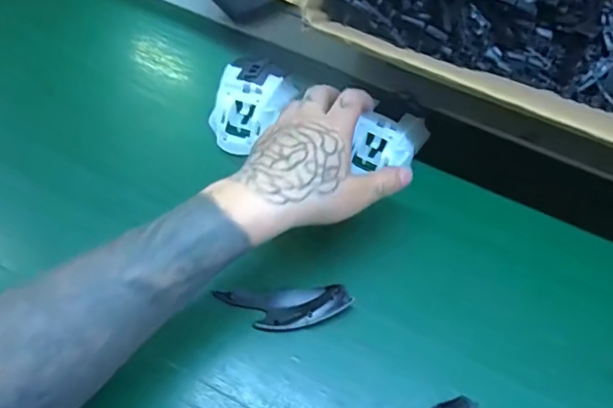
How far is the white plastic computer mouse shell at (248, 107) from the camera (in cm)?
43.4
